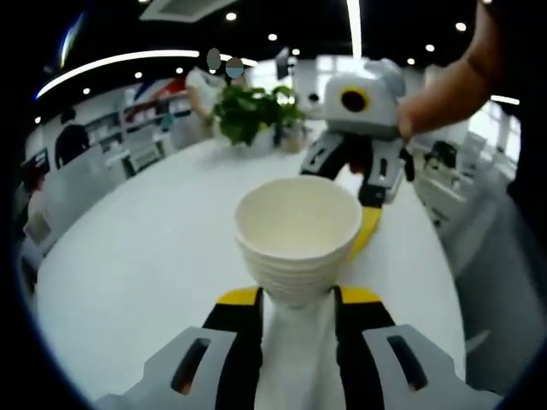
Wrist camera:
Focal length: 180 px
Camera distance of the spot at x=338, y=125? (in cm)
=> 17.3 cm
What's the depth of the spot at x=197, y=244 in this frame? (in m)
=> 0.287 m
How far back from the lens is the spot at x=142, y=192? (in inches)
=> 19.3 in
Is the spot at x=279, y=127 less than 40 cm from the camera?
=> nope
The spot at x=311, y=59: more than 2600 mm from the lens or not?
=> yep
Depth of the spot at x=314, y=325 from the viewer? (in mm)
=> 176 mm
